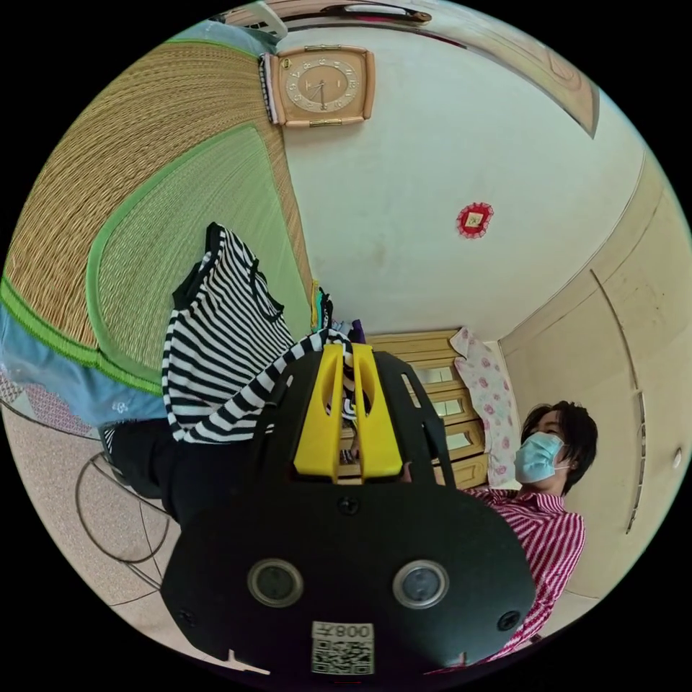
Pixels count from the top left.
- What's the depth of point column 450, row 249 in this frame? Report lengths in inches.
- 53 inches.
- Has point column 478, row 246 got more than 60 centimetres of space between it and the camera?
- Yep.
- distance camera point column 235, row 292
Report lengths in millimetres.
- 410 millimetres.
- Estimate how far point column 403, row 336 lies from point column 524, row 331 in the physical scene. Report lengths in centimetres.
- 221 centimetres.
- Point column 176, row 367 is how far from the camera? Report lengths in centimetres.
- 21 centimetres.
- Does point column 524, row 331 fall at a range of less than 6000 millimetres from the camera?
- Yep.
